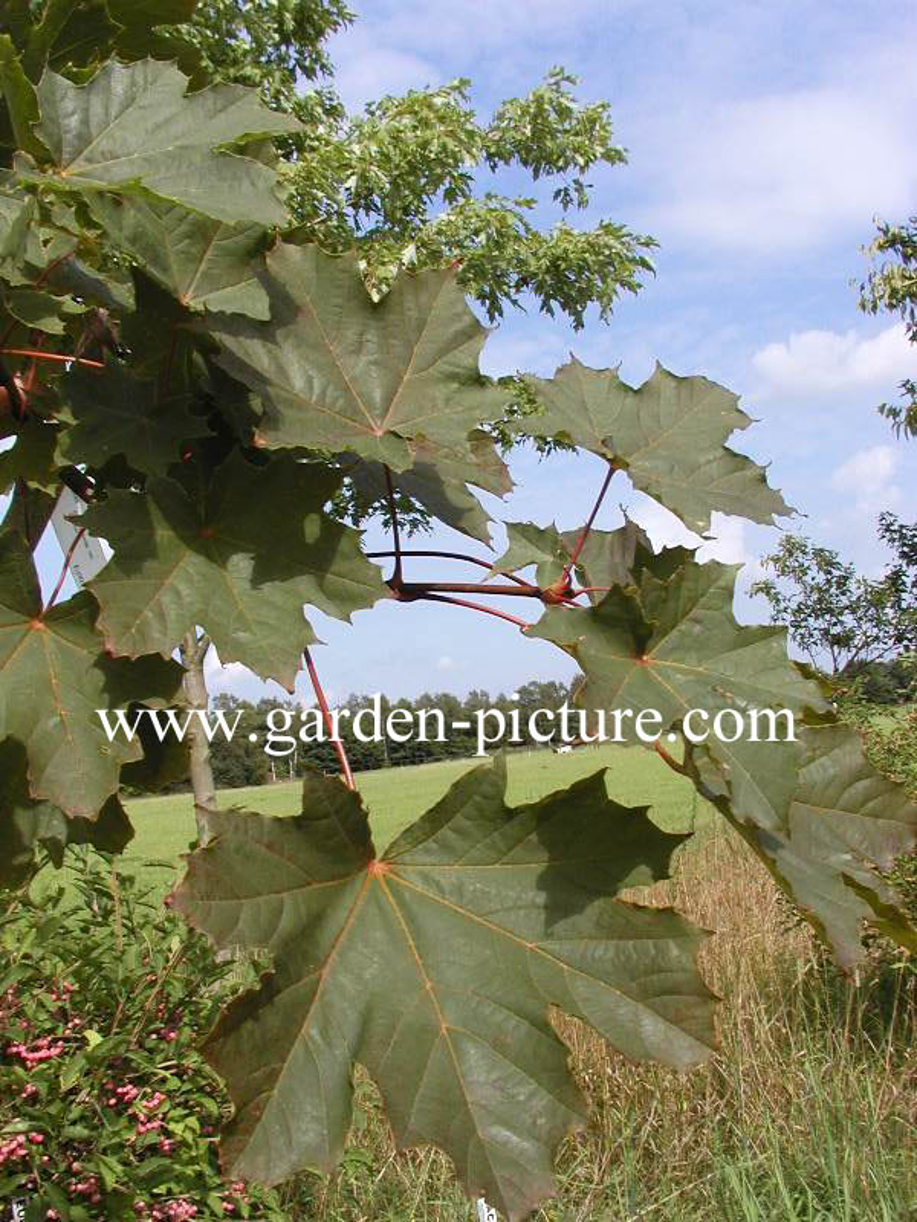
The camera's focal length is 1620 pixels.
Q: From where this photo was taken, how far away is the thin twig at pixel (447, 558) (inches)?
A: ~34.9 in
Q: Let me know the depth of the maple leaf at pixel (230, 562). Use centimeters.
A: ~77.9 cm
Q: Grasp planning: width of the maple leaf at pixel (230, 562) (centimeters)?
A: ~13.1 cm
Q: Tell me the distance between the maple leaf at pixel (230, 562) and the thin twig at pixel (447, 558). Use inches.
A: ~5.9 in
